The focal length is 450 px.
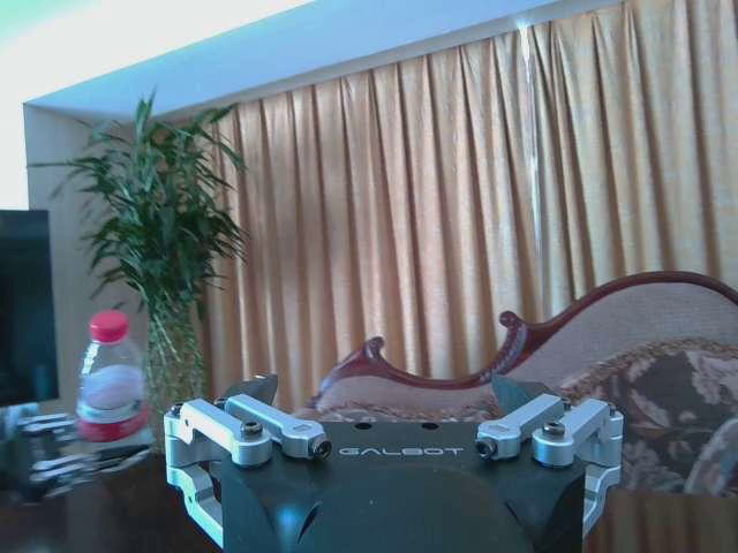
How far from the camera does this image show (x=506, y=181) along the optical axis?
7.392ft

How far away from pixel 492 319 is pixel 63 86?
2504 mm

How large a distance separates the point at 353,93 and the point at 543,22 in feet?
3.403

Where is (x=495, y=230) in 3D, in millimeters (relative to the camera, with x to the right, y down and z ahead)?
(661, -245, 2273)

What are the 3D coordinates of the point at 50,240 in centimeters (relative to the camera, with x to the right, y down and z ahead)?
(-156.9, -19.7, 223.3)

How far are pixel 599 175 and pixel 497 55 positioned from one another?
792mm

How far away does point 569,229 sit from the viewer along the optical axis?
2.171m

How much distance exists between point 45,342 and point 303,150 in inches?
66.51

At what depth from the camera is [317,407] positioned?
1.983 m

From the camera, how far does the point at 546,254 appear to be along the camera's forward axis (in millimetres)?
2185

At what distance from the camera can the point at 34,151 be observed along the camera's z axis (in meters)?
2.443

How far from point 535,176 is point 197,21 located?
170.8 centimetres

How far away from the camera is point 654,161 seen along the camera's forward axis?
2.067 m

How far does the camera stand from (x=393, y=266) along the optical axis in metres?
2.500

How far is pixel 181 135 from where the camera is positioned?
226.5cm

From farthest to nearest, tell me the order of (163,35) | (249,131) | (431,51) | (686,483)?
(249,131) > (431,51) > (163,35) > (686,483)

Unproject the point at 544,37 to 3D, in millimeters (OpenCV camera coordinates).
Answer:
(899, -1207, 2224)

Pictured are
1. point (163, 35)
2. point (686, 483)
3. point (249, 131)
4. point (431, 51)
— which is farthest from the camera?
point (249, 131)

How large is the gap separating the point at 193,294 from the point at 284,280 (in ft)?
1.983

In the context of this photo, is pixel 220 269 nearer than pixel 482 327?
No

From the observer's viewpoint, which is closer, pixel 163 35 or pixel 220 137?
pixel 163 35

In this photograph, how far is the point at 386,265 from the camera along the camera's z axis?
8.199 ft

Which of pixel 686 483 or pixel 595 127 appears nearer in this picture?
pixel 686 483
